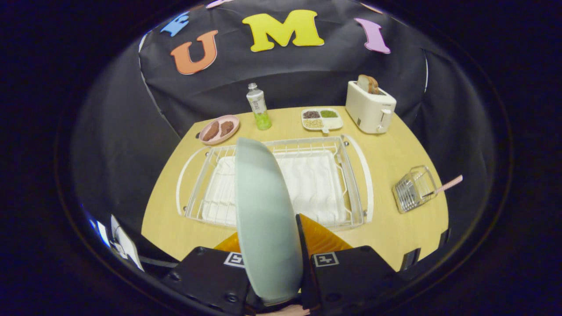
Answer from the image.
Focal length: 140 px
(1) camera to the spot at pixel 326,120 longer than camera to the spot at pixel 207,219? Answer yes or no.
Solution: yes
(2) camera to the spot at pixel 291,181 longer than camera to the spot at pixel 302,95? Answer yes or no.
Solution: no
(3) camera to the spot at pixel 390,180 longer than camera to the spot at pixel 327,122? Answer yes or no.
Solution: no
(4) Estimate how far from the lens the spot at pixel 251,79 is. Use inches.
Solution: approximately 21.9 inches
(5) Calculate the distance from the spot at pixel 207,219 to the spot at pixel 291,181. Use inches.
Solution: approximately 10.5 inches
